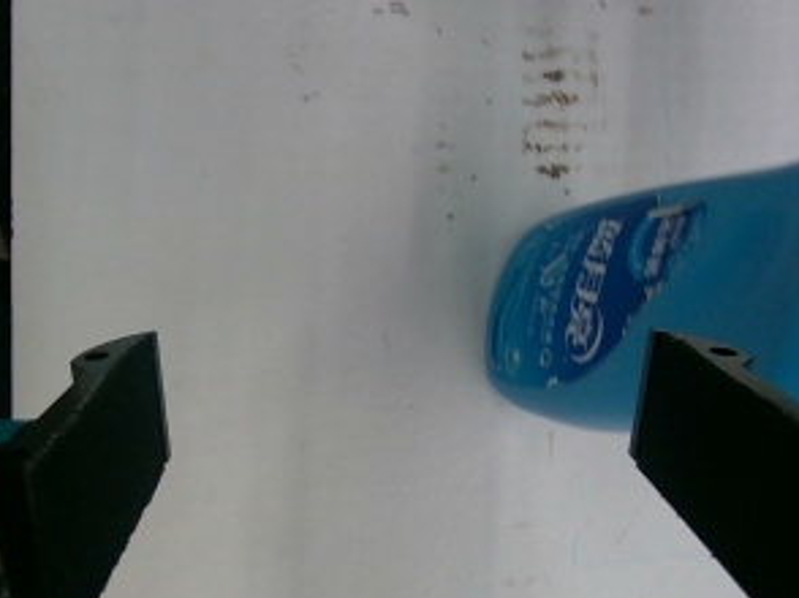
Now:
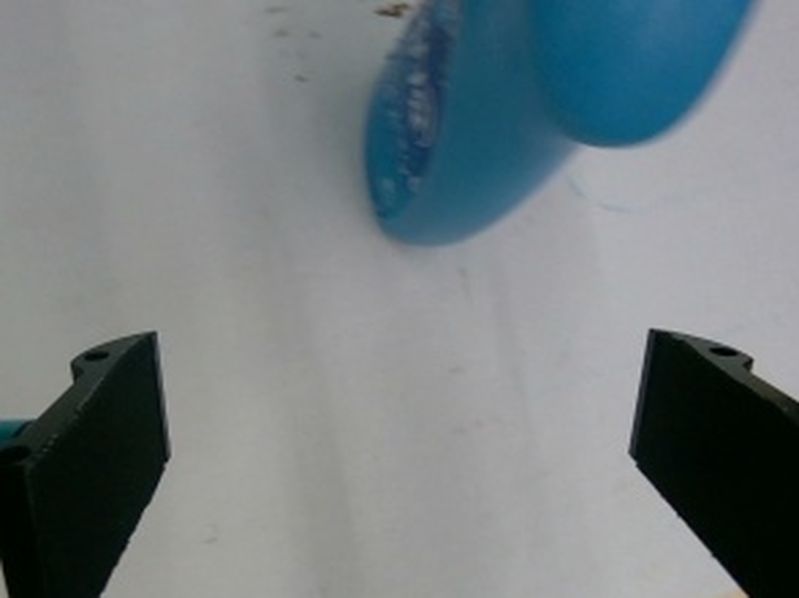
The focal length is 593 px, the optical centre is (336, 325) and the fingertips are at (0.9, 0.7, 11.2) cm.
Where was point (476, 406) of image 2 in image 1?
[530, 563]
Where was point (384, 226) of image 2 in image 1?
[496, 381]
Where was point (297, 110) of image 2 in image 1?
[439, 246]
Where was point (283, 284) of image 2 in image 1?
[385, 410]
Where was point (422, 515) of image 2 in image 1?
out of view
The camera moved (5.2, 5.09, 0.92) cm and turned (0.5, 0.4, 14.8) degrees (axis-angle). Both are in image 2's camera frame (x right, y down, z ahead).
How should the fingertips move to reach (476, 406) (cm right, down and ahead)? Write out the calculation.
Same point in image 1: (530, 563)
Lens distortion: small
Corrected for the turn = (530, 563) rotated by (-0.5, -0.4, -14.8) degrees = (581, 511)
Disparity in x = 581 - 476 = 105 px
Pixels from centre = 581 - 336 = 245 px
Depth = (focal length × move right - pixels from centre × move ahead) / disparity = (593 × 5.2 - 245 × 0.92) / 105 = (3083.6 - 225.4) / 105 = 2858.2 / 105 = 27.2 cm
Right of the camera = (x - centre x) × depth / focal length = (476 - 336) × 27.2 / 593 = 6.4 cm
Down from the camera = (y - centre y) × depth / focal length = (406 - 325) × 27.2 / 593 = 3.7 cm
Offset = (right, down, depth) - fingertips = (6.4, 3.7, 27.2) - (0.9, 0.7, 11.2) = (5.5, 3.0, 16.0) cm
Between the fingers? no
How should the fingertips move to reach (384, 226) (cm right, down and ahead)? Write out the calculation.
Same point in image 1: (496, 381)
Lens distortion: small
Corrected for the turn = (496, 381) rotated by (-0.5, -0.4, -14.8) degrees = (501, 344)
Disparity in y = 344 - 226 = 118 px
Pixels from centre = 344 - 325 = 19 px
Depth = (focal length × move down - pixels from centre × move ahead) / disparity = (593 × 5.09 - 19 × 0.92) / 118 = (3018.37 - 17.48) / 118 = 3000.89 / 118 = 25.4 cm
Right of the camera = (x - centre x) × depth / focal length = (384 - 336) × 25.4 / 593 = 2.1 cm
Down from the camera = (y - centre y) × depth / focal length = (226 - 325) × 25.4 / 593 = -4.2 cm
Offset = (right, down, depth) - fingertips = (2.1, -4.2, 25.4) - (0.9, 0.7, 11.2) = (1.2, -4.9, 14.2) cm
Between the fingers? no
